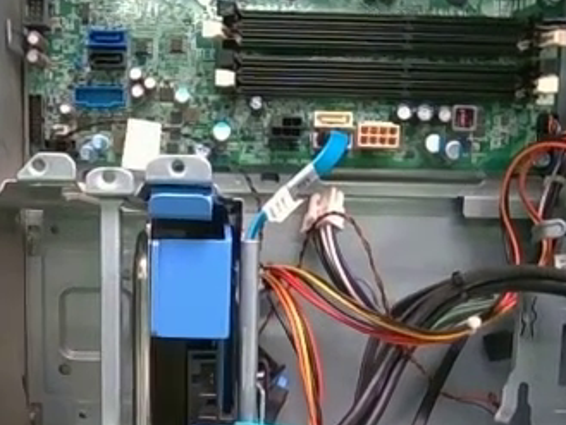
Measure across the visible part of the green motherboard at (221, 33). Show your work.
Physical span ≈ 23.7 cm
Edge pixels: (26, 33), (546, 33)
Span in the image = 546 − 26 = 520 px
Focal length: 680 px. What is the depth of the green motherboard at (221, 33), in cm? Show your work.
Depth = focal length × physical span ÷ span in the image = 680 × 23.7 ÷ 520 = 31.0 cm
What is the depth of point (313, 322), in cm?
34.5
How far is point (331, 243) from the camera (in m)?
0.320
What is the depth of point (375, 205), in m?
0.340
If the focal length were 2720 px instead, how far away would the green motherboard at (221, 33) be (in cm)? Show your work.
Depth = focal length × physical span ÷ span in the image = 2720 × 23.7 ÷ 520 = 124.0 cm
